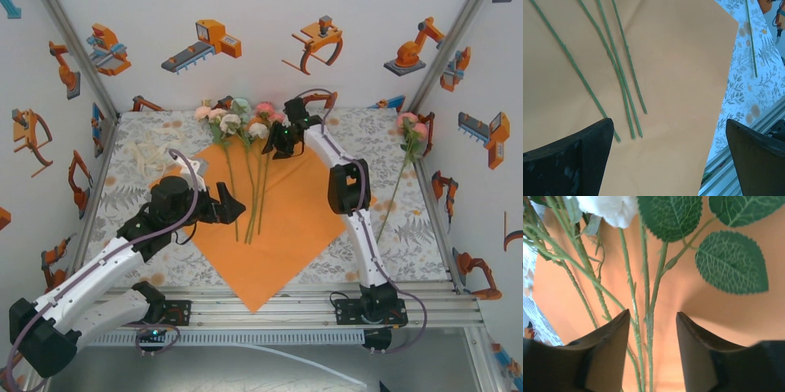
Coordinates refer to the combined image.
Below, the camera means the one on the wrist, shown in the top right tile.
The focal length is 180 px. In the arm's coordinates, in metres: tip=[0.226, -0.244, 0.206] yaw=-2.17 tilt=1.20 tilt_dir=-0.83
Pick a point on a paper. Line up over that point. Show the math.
Paper: at (673, 81)
Going straight down, the gripper lands at: (612, 136)
Error right in the picture: about 0.117 m
Error up in the picture: about 0.123 m
Picture right, in the arm's axes = (cos(yaw), sin(yaw)) = (cos(-2.17), sin(-2.17)) = (-0.564, -0.826)
Picture up, in the arm's axes = (-sin(yaw), cos(yaw)) = (0.826, -0.564)
Move = error right * picture right + error up * picture up = 0.117 * (-0.564, -0.826) + 0.123 * (0.826, -0.564) = (0.036, -0.166) m
New position = tip + move = (0.226, -0.244) + (0.036, -0.166) = (0.262, -0.410) m
Distance to move = sqrt(0.036^2 + (-0.166)^2) = 0.170 m
Already lined up (within 0.02 m)? 0.170 >= 0.02, so no
